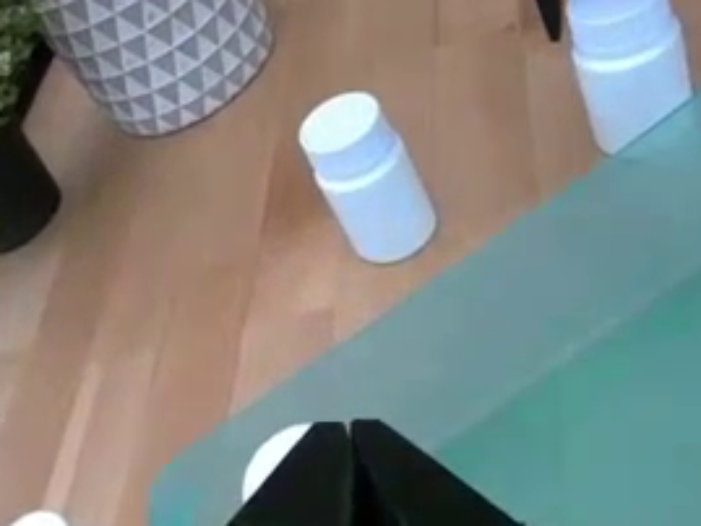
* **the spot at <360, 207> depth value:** 35.9 cm
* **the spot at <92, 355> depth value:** 42.4 cm
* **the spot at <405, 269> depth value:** 37.9 cm
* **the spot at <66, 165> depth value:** 56.4 cm
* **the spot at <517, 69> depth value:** 43.8 cm
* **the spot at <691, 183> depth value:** 29.8 cm
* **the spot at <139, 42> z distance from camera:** 48.6 cm
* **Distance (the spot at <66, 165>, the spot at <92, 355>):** 19.1 cm
